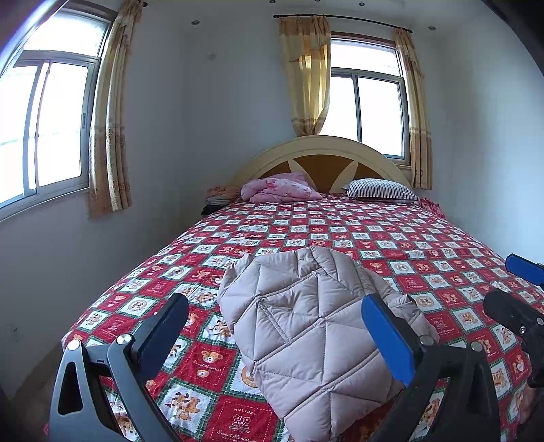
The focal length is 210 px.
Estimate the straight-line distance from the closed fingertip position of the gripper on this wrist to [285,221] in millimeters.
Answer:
928

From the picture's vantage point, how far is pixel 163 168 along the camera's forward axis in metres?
1.60

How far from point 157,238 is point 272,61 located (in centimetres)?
196.3

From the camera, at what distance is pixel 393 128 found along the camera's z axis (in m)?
1.64

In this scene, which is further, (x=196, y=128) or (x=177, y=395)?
(x=196, y=128)

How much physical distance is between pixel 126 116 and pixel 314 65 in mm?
1655

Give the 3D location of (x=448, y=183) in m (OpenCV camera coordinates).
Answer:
(1.687, -0.472, 1.461)

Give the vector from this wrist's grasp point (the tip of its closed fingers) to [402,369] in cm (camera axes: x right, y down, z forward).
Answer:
(5.5, 2.4, -6.8)

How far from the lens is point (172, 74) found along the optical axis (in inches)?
57.85

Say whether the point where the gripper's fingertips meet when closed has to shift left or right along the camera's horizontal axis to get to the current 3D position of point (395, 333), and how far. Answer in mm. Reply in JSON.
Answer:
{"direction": "right", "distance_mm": 55}

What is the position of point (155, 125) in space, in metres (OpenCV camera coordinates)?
(-1.017, -0.919, 1.422)

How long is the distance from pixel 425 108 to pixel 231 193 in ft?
6.74

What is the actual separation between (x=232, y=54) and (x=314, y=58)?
0.83m

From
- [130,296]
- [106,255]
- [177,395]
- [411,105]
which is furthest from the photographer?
[411,105]

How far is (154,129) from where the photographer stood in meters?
1.42

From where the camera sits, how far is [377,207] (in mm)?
1273

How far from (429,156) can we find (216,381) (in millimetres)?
2273

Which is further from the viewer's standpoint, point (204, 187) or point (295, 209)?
point (204, 187)

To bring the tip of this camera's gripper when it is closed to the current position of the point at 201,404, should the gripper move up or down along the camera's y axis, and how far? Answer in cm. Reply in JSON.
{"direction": "down", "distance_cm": 20.8}

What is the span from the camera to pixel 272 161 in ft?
5.90

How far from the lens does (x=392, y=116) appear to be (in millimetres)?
1607

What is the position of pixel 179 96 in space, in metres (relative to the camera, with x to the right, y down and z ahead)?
(-0.963, -1.381, 1.642)

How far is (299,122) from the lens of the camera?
1.67 m

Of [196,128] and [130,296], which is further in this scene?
[196,128]

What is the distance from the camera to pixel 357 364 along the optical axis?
0.15 metres

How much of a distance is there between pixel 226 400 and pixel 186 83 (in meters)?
2.48

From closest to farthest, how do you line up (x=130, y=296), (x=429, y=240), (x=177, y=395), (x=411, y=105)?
(x=177, y=395)
(x=130, y=296)
(x=429, y=240)
(x=411, y=105)
